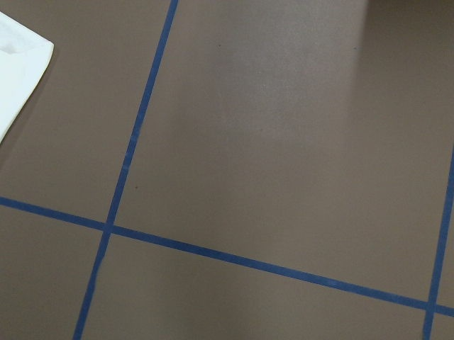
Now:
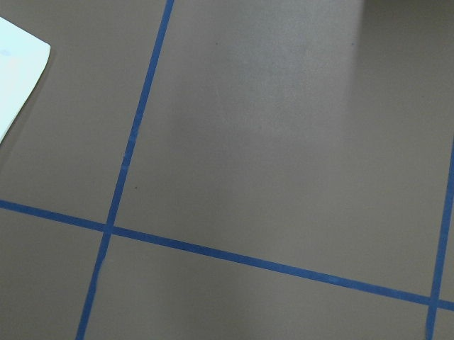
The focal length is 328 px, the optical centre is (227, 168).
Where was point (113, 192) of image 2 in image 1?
[113, 191]
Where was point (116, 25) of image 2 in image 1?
[120, 24]
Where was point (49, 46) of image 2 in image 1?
[52, 44]
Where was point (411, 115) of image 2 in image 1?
[412, 120]
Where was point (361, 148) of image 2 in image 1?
[361, 152]
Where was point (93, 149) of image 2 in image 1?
[95, 148]
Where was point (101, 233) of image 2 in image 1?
[101, 232]
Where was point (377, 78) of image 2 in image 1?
[379, 82]
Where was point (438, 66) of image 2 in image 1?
[440, 72]
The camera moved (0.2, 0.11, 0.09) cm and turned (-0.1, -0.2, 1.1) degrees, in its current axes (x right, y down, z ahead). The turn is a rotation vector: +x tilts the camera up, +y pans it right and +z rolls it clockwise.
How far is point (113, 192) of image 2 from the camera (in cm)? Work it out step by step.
In image 1: (113, 191)
Lens distortion: small
Corrected for the turn = (113, 191) rotated by (0.1, 0.2, -1.1) degrees = (115, 193)
Parallax in x = 115 - 113 = 2 px, too small to triangulate
Depth by eye ≈ 41.1 cm
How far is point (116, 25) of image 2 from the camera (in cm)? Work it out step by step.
In image 1: (120, 24)
Lens distortion: small
Corrected for the turn = (120, 24) rotated by (0.1, 0.2, -1.1) degrees = (118, 26)
Parallax in x = 118 - 116 = 2 px, too small to triangulate
Depth by eye ≈ 43.9 cm
